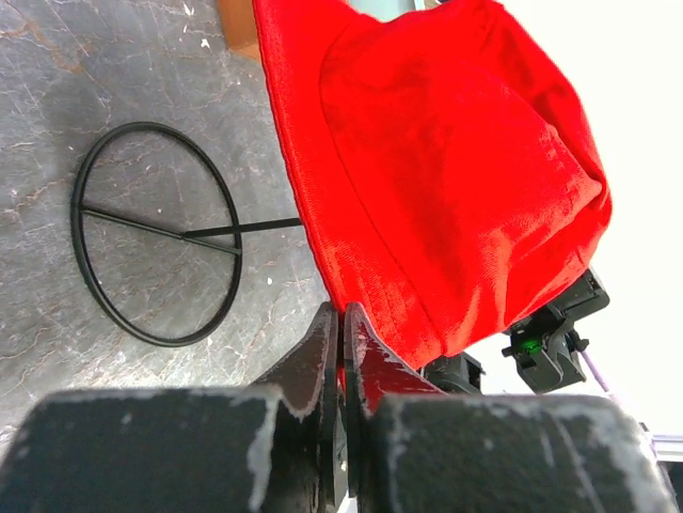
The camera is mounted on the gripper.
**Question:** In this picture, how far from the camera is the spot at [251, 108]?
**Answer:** 38.5 cm

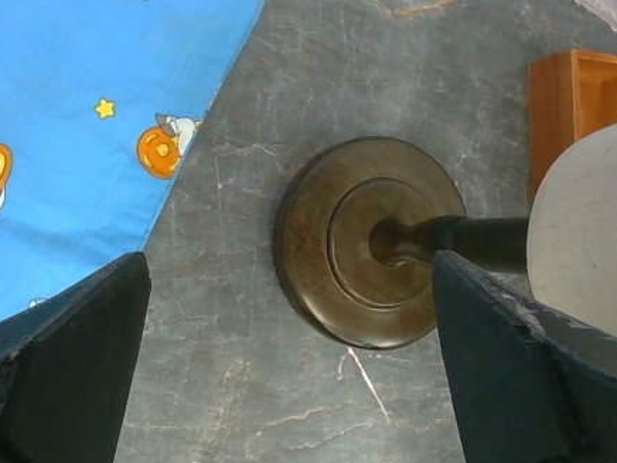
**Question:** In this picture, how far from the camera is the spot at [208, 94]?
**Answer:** 36.0 cm

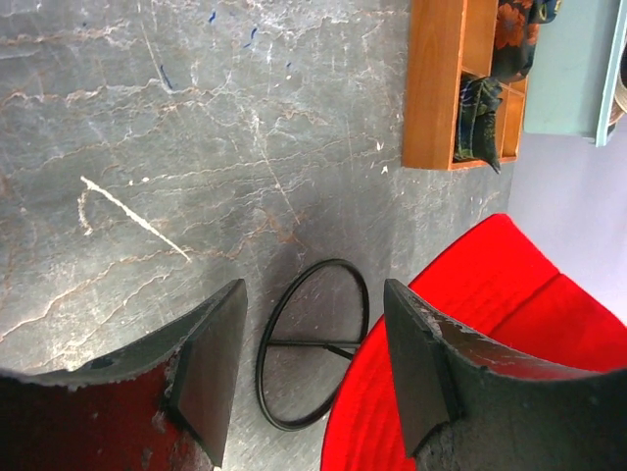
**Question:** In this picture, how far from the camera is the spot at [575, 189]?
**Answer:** 70.7 cm

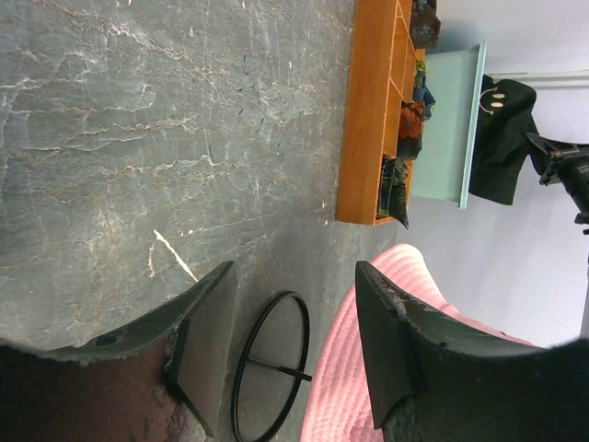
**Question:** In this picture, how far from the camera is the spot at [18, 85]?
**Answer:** 12.5 cm

